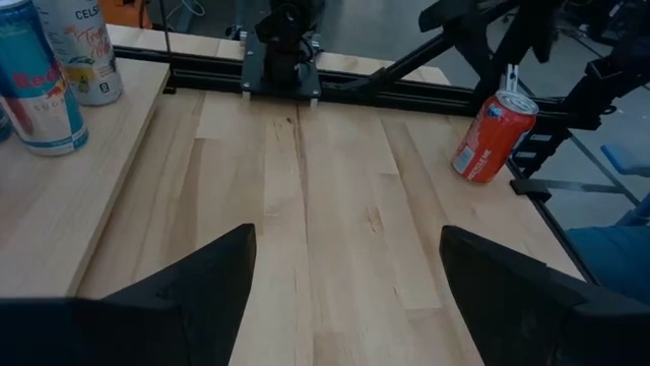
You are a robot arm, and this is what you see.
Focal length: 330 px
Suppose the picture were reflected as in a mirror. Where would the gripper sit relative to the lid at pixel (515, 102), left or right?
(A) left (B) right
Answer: B
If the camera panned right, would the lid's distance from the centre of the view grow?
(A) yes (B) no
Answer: B
